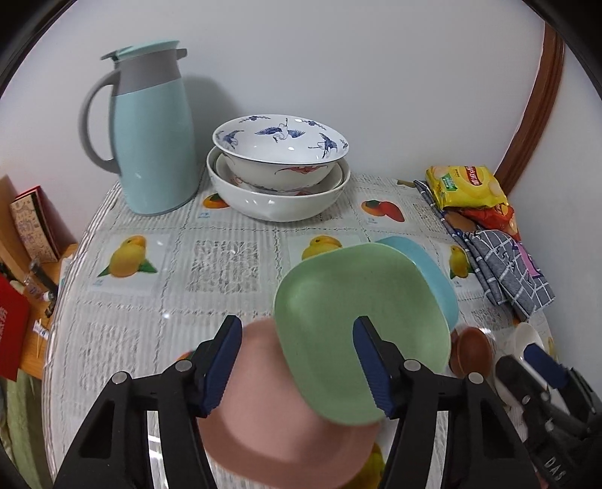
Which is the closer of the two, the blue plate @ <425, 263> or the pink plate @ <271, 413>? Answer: The pink plate is the nearer one.
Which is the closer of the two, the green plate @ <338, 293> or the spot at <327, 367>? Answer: The spot at <327, 367> is the nearer one.
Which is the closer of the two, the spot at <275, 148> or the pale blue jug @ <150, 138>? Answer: The pale blue jug @ <150, 138> is the nearer one.
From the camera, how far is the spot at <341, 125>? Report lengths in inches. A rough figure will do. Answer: Depth: 14 in.
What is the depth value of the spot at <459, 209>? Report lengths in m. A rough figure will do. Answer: 0.40 m.
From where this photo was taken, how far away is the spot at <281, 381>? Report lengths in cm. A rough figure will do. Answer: The spot at <281, 381> sits about 18 cm away.
